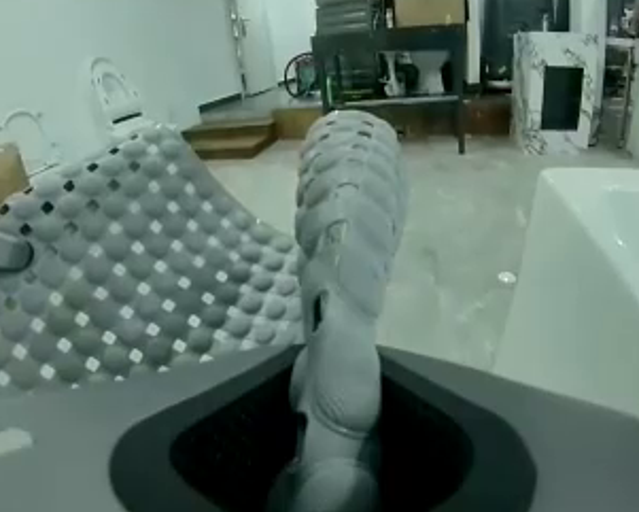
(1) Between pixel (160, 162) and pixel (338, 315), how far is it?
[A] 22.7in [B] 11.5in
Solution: B
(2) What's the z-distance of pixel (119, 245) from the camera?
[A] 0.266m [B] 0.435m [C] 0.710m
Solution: A
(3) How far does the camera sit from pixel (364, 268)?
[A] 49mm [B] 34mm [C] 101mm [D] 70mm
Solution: C
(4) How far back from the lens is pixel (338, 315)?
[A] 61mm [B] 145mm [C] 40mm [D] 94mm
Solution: D
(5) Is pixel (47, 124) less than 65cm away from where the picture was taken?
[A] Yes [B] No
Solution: B
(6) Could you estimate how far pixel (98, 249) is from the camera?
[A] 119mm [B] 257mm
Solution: B
